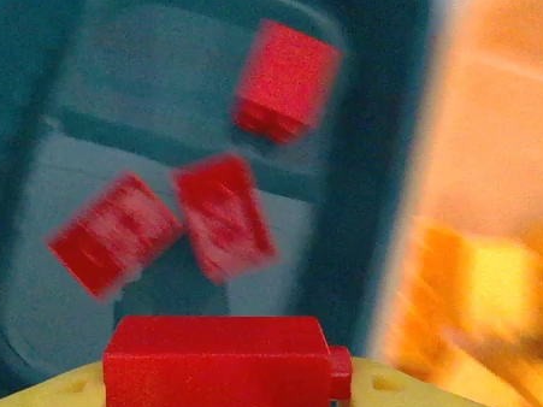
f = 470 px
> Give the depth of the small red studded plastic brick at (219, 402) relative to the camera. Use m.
0.071 m
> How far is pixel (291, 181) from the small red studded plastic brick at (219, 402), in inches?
6.7 in
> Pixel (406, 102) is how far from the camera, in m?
0.184 m
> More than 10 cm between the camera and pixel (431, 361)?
yes
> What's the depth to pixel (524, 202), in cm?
26.1 cm
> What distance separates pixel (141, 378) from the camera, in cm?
6.9 cm
